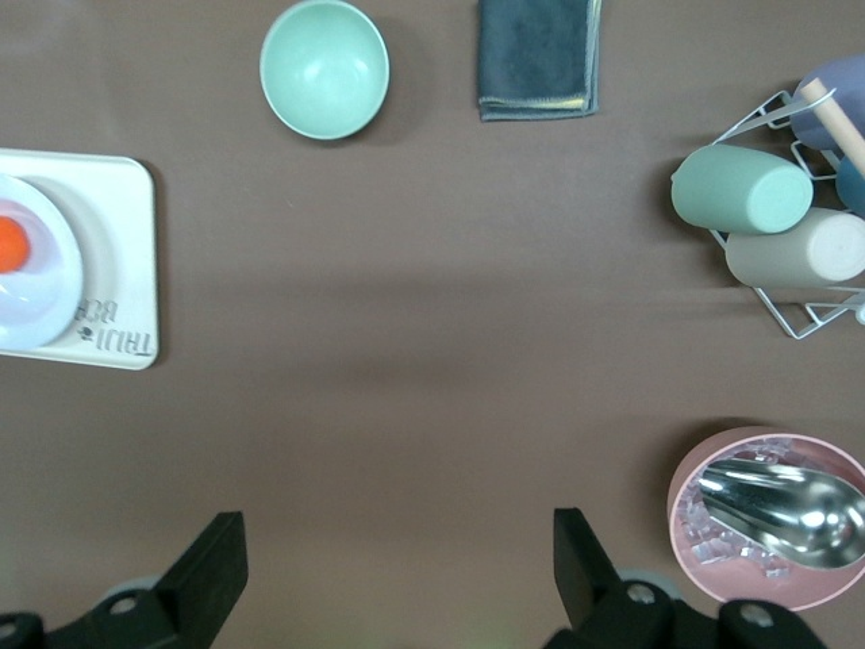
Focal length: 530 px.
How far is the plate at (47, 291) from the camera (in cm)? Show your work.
Physical size ~ 19.8 cm
Edge pixels: (41, 195), (41, 345)
Apparent size = 345 - 195 = 150 px
Distance from the camera = focal length * physical size / apparent size = 530 * 19.8 / 150 = 70.0 cm
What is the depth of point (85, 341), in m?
0.685
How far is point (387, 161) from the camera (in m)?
0.593
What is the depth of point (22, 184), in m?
0.628
